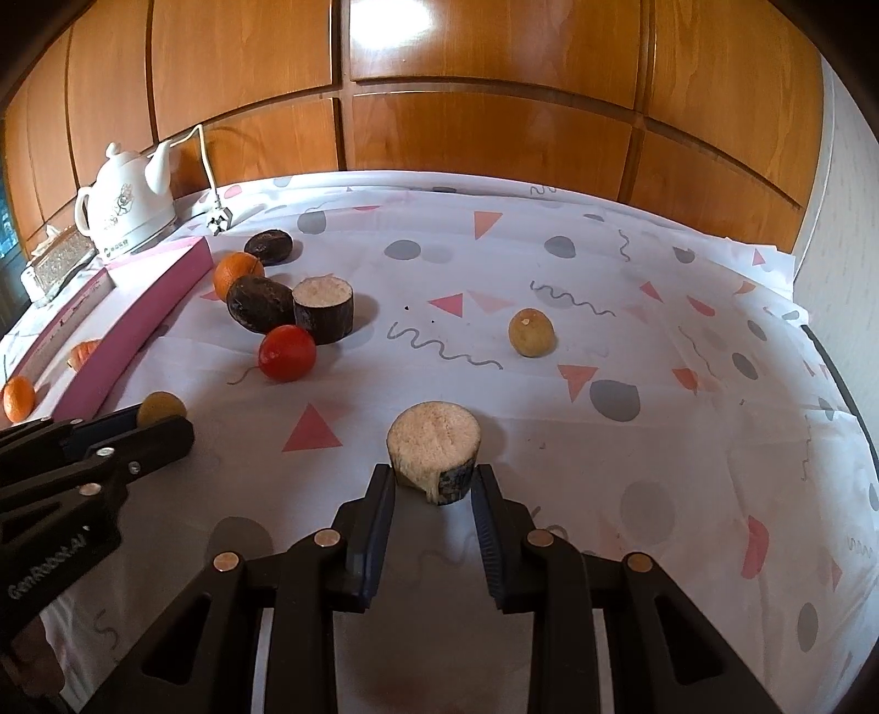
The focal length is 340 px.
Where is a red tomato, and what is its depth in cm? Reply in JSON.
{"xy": [288, 353], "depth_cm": 15.5}
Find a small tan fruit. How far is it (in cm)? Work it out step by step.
Pixel: (532, 335)
Opposite edges: (525, 308), (537, 356)
Apparent size = sqrt((537 - 525)^2 + (356 - 308)^2) = 49 px
True size: about 2.7 cm
Distance from the camera = focal length * true size / apparent size = 340 * 2.7 / 49 = 18.7 cm
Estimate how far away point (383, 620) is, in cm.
9.1
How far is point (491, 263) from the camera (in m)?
0.258
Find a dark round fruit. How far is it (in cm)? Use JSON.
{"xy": [261, 306], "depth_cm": 17.4}
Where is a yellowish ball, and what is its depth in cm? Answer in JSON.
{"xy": [160, 405], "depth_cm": 11.4}
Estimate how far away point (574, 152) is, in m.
0.331
